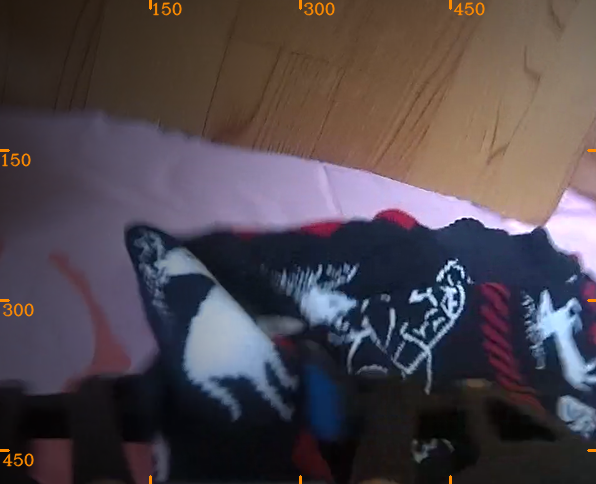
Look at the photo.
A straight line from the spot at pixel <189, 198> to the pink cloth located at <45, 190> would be 0.08m long.
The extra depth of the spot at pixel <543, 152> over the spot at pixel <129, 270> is 0.23m.
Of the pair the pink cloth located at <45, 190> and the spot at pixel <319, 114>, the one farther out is the spot at pixel <319, 114>.
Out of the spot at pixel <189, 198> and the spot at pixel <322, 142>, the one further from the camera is the spot at pixel <322, 142>.
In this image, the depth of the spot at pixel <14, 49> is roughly 0.26m.
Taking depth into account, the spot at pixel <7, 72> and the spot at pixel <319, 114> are 0.24m apart.
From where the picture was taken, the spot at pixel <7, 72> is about 0.27m away.
